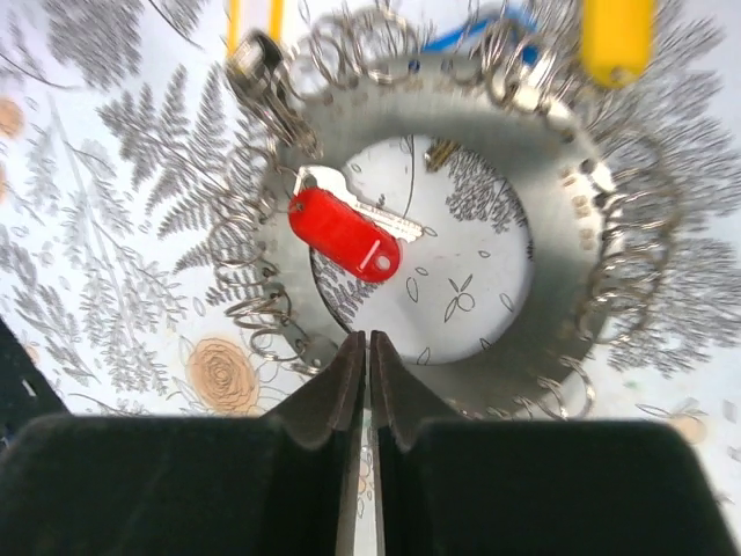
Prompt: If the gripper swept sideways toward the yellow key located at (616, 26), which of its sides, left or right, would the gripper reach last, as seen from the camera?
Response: right

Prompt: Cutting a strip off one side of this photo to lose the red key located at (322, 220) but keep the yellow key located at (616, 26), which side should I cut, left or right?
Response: left

